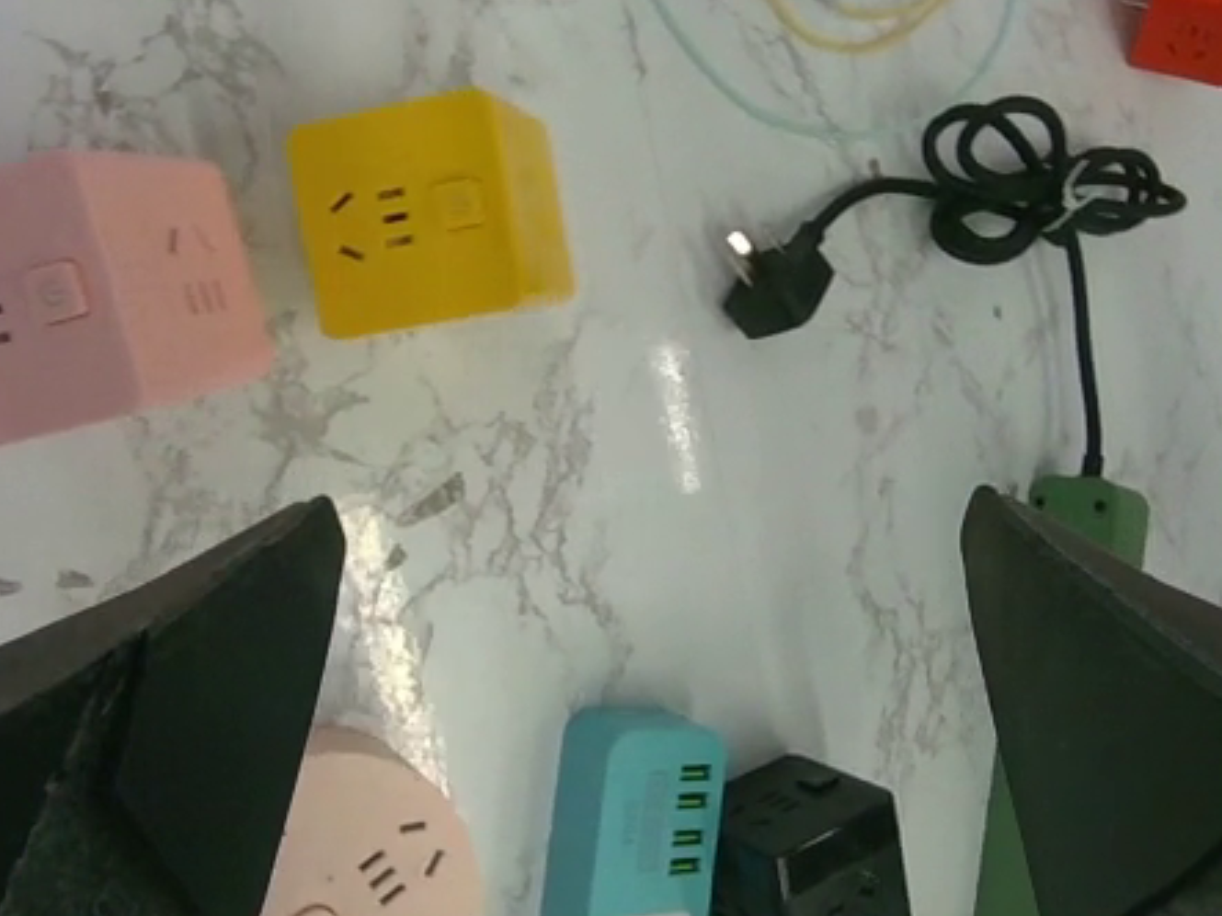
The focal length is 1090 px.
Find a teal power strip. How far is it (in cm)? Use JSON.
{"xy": [641, 771], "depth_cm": 35.8}
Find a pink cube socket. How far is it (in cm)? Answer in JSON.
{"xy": [67, 288], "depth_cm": 23.0}
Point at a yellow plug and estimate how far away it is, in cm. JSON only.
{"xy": [428, 197], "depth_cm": 28.5}
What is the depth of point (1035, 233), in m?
0.47
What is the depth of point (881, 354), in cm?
46.4
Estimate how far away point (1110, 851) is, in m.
0.10
